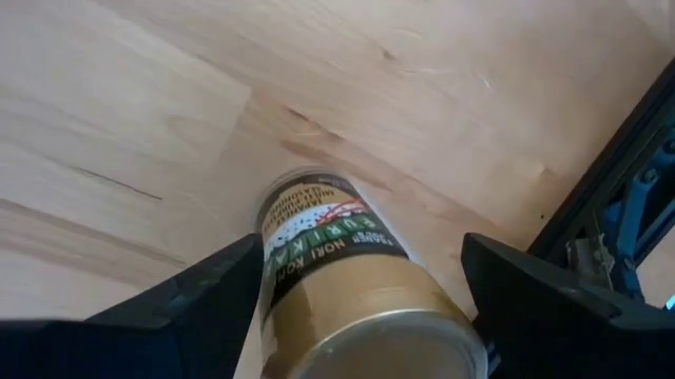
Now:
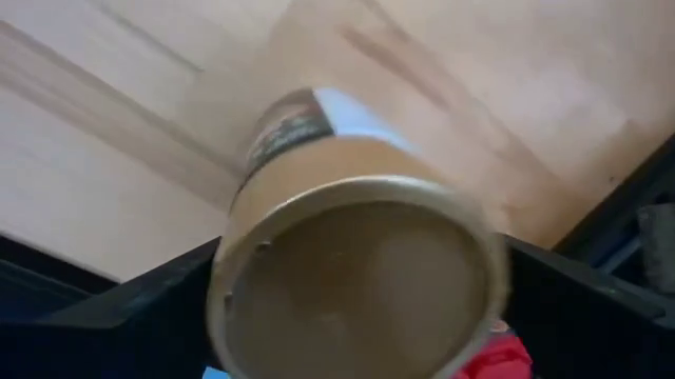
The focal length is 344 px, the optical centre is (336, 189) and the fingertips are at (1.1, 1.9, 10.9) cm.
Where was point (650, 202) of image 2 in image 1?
[574, 236]
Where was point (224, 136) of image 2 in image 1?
[192, 246]
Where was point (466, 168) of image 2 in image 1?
[413, 232]
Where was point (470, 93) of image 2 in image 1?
[402, 171]
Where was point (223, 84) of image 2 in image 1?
[183, 205]
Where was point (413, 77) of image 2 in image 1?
[352, 169]
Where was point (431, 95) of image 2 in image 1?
[371, 180]
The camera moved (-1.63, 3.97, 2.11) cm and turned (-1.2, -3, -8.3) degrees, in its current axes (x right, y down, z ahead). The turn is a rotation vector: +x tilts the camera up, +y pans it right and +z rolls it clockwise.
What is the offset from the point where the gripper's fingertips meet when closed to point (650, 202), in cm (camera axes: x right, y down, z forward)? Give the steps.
In image 1: (574, 236)
Lens distortion: small
With the camera's turn undone = (574, 236) rotated by (1.2, 3, 8.3) degrees = (591, 267)
Disparity in y = 267 - 202 = 65 px
Pixels from centre = 267 - 189 = 78 px
Depth = (focal length * move down - pixels from centre * move ahead) / disparity = (344 * 3.97 - 78 * 2.11) / 65 = (1365.68 - 164.58) / 65 = 1201.1 / 65 = 18.5 cm
Right of the camera ≈ 17.1 cm
Down from the camera ≈ 0.7 cm
From the fingertips = (right, down, depth) - fingertips = (17.1, 0.7, 18.5) - (1.1, 1.9, 10.9) = (16.0, -1.2, 7.6) cm
Between the fingers? no
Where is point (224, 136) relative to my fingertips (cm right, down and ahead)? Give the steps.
In image 1: (192, 246)
Lens distortion: small
With the camera's turn undone = (192, 246) rotated by (1.2, 3, 8.3) degrees = (207, 218)
Disparity in y = 218 - 136 = 82 px
Pixels from centre = 218 - 189 = 29 px
Depth = (focal length * move down - pixels from centre * move ahead) / disparity = (344 * 3.97 - 29 * 2.11) / 82 = (1365.68 - 61.19) / 82 = 1304.49 / 82 = 15.9 cm
Right of the camera = (x - centre x) * depth / focal length = (224 - 336) * 15.9 / 344 = -5.2 cm
Down from the camera = (y - centre y) * depth / focal length = (136 - 189) * 15.9 / 344 = -2.4 cm
From the fingertips = (right, down, depth) - fingertips = (-5.2, -2.4, 15.9) - (1.1, 1.9, 10.9) = (-6.3, -4.3, 5.0) cm
Between the fingers? no
